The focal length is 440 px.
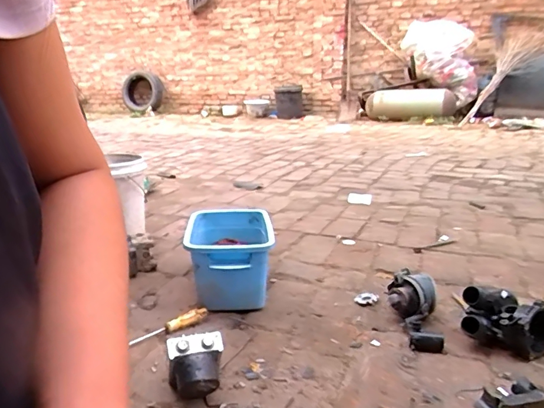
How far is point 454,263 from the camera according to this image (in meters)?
1.228

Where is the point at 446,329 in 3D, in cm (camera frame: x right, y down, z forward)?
(34.5, 24.8, 89.6)

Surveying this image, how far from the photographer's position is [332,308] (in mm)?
1009

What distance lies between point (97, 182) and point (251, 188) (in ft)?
5.918

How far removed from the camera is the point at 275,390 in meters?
0.725

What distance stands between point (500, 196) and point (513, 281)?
1001mm

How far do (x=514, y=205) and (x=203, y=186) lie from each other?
4.534ft

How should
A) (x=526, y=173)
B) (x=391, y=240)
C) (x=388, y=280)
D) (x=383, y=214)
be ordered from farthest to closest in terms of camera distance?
1. (x=526, y=173)
2. (x=383, y=214)
3. (x=391, y=240)
4. (x=388, y=280)

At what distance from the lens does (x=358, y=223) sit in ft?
5.392

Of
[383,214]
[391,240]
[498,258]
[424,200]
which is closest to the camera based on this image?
[498,258]

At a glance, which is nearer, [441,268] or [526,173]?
[441,268]

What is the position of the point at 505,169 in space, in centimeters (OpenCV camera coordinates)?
(124.4, -18.4, 242.8)

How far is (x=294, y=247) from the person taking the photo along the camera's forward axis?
1377 millimetres

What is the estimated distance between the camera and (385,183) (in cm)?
225.7

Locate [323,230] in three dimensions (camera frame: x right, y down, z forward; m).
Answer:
(0.179, 0.091, 1.546)

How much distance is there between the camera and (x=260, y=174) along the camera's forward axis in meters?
2.358

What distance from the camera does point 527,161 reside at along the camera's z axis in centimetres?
254.1

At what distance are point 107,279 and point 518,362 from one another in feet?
2.566

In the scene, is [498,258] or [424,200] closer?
[498,258]

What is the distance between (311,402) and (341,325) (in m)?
0.235

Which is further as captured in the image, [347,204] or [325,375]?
[347,204]

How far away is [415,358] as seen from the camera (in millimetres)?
805

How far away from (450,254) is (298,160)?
1.623 meters
